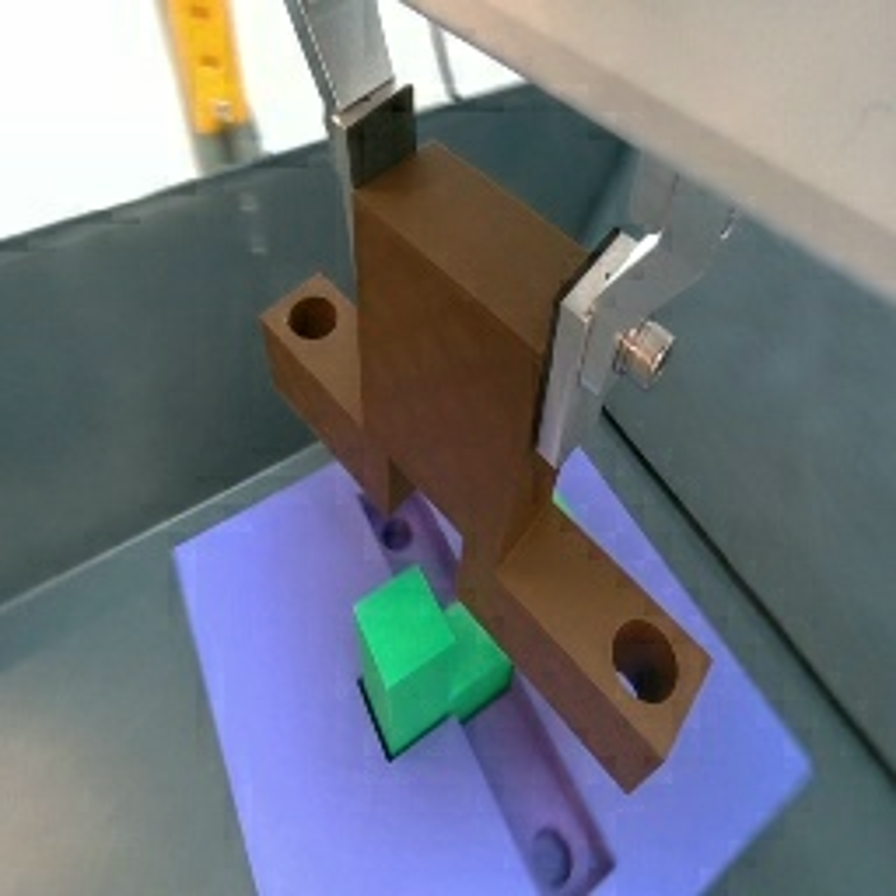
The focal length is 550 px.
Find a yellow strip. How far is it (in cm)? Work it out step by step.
Pixel: (211, 71)
Endpoints: (182, 69), (237, 56)
Span in the image = √((237 - 182)² + (69 - 56)²) = 57 px
Real span ≈ 3.2 cm
Distance = focal length · real span / span in the image = 550 · 3.2 / 57 = 30.9 cm
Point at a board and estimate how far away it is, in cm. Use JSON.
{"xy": [281, 687], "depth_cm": 25.5}
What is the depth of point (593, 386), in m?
0.113
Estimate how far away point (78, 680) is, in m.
0.306
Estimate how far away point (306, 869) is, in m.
0.219
